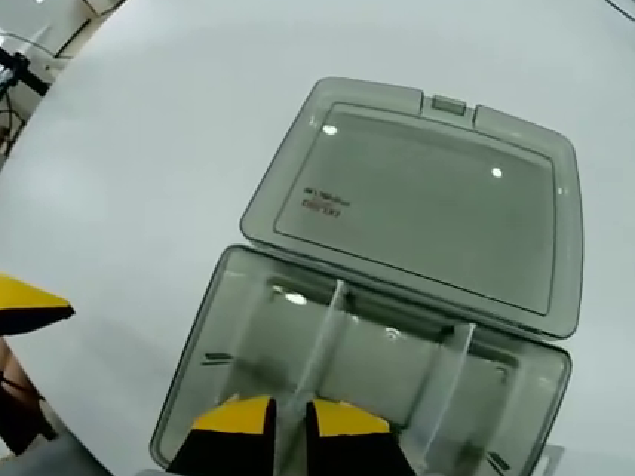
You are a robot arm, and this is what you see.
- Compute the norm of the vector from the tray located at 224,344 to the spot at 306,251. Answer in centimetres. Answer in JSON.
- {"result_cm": 6.6}
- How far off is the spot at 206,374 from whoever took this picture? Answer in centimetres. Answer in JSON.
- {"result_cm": 14.1}
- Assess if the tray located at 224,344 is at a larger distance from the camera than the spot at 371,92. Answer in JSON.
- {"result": false}
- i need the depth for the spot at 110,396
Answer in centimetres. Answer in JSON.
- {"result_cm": 17.2}
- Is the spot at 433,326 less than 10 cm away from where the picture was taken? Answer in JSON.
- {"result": false}
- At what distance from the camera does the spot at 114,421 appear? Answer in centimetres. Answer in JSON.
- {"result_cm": 16.5}
